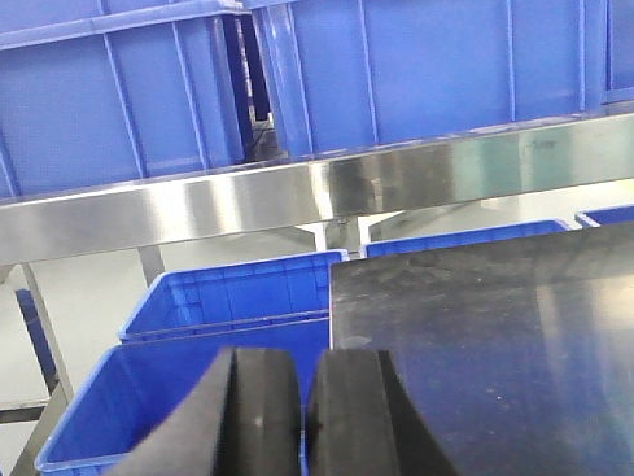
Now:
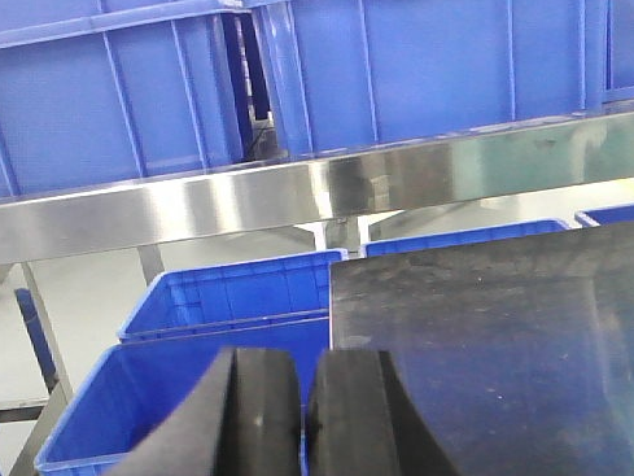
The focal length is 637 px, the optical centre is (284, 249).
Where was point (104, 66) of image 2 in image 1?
[105, 68]
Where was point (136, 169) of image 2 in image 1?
[137, 170]
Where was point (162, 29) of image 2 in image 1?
[163, 30]
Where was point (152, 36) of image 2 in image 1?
[153, 38]
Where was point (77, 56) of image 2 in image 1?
[77, 57]
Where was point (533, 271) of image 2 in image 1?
[533, 272]
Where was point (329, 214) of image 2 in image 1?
[330, 215]
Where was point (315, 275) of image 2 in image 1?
[315, 276]
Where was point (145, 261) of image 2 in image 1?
[146, 262]
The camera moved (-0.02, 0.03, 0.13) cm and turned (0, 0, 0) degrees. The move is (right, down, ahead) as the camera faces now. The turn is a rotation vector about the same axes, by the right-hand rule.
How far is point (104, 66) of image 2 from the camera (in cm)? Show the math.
In image 1: (105, 68)
Lens distortion: small
Without the rotation = (105, 68) rotated by (0, 0, 0) degrees = (105, 68)
Disparity in y = 68 - 66 = 2 px, too small to triangulate
Depth ≈ 61.2 cm
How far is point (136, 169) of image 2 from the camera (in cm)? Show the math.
In image 1: (137, 170)
Lens distortion: small
Without the rotation = (137, 170) rotated by (0, 0, 0) degrees = (137, 170)
Disparity in x = 137 - 136 = 1 px, too small to triangulate
Depth ≈ 64.6 cm
